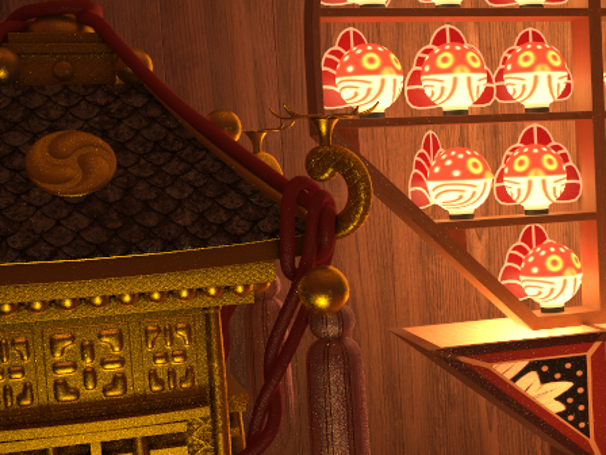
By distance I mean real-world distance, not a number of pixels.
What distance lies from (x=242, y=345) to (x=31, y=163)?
1.78 m

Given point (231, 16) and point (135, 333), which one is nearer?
point (135, 333)

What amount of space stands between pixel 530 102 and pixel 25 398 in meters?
1.49

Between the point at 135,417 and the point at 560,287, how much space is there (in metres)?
1.39

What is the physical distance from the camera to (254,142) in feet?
5.87

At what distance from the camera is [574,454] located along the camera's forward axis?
8.08 ft

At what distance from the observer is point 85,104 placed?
139 centimetres

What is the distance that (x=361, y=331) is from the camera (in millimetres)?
3124

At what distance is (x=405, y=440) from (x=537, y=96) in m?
1.08

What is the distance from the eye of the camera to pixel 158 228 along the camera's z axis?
1.29m

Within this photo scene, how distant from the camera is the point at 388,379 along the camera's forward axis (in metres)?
3.14

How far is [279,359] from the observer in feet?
4.28

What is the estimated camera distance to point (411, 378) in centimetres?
315

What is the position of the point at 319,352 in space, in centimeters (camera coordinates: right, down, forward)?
(2, 13, 129)

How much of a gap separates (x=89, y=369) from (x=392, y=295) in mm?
1811

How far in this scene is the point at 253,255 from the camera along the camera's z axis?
130 centimetres

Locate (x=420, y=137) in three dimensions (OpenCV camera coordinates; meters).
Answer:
(0.30, -0.23, 3.13)

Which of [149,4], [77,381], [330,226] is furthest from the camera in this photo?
[149,4]

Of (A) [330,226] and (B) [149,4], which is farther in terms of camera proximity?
(B) [149,4]

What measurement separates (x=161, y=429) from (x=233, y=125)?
0.35 m

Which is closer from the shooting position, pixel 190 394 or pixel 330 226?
pixel 330 226

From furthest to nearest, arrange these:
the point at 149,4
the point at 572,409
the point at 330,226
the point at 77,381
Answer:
the point at 149,4
the point at 572,409
the point at 77,381
the point at 330,226

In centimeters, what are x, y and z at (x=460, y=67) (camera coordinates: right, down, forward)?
(32, -33, 247)
